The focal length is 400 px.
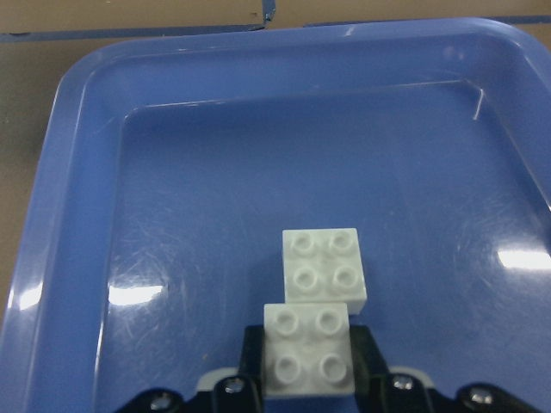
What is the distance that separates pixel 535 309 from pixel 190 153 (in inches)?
7.17

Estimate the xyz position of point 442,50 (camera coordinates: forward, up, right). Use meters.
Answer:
(0.237, 0.093, 0.097)

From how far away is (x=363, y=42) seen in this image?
0.228 m

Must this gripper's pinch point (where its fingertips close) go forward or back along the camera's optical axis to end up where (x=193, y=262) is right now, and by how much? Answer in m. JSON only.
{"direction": "forward", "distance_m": 0.025}

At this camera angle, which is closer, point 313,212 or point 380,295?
point 380,295

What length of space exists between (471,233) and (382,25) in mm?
129

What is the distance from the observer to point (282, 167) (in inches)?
8.45

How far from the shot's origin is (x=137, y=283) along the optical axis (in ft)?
0.589

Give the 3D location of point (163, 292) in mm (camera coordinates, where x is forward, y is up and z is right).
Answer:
(177, -38, -50)

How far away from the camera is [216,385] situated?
11.4cm

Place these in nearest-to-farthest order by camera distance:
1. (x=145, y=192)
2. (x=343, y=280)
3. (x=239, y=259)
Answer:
(x=343, y=280) → (x=239, y=259) → (x=145, y=192)

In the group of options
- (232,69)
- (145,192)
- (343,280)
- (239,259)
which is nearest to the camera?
(343,280)

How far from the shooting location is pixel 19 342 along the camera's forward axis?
0.138 metres

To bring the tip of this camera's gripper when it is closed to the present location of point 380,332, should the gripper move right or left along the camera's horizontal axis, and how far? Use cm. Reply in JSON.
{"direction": "right", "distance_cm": 3.2}

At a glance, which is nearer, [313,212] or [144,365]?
[144,365]

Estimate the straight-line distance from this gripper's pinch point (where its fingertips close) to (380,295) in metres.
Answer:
0.042

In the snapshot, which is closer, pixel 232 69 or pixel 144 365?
pixel 144 365

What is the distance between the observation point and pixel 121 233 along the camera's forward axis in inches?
7.60

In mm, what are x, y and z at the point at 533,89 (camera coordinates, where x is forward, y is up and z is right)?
(215, 63, 138)

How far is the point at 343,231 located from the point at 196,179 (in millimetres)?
85

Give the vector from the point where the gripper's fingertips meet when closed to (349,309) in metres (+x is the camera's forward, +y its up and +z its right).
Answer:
(0.002, 0.016, 0.017)

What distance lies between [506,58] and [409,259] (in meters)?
0.138

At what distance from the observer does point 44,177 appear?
0.175 m

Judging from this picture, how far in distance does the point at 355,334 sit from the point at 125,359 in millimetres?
93

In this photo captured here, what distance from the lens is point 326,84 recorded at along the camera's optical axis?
0.797 feet

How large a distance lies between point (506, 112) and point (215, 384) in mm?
215

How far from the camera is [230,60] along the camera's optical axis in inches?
8.91
